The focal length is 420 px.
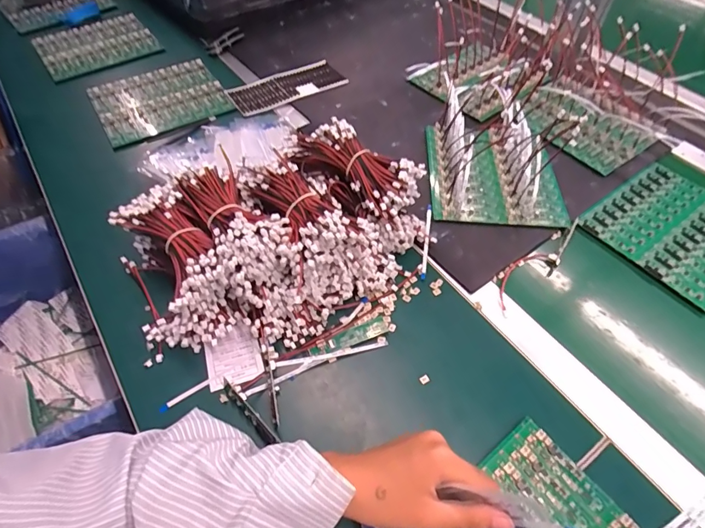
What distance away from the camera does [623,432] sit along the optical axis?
1.264ft

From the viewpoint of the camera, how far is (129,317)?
44.8cm

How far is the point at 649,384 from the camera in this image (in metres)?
0.405

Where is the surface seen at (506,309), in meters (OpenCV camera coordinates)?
(0.170, 0.050, 0.462)

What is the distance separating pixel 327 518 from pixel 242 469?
0.234 ft

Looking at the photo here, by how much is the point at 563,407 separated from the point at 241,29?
821mm

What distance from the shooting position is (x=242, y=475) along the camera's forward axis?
12.03 inches

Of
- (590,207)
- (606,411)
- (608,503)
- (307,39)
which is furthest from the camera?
(307,39)

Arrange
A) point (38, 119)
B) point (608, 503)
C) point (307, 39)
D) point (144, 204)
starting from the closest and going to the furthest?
point (608, 503), point (144, 204), point (38, 119), point (307, 39)

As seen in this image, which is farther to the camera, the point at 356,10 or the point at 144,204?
the point at 356,10

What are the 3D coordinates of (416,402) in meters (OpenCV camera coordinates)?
(0.062, 0.135, 0.404)

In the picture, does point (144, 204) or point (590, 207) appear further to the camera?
point (590, 207)

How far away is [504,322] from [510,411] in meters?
0.098

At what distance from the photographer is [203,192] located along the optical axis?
439 mm

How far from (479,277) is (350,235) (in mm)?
172

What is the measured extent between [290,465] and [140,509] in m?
0.108

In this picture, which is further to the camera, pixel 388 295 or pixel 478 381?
pixel 388 295

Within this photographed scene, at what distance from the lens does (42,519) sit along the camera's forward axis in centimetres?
27.1

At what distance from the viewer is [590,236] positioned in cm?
52.2

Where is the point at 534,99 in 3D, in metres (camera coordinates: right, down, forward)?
(0.291, -0.264, 0.665)

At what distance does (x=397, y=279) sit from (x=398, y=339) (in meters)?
0.072

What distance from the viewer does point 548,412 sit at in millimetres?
393

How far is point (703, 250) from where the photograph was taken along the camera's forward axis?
50.2cm
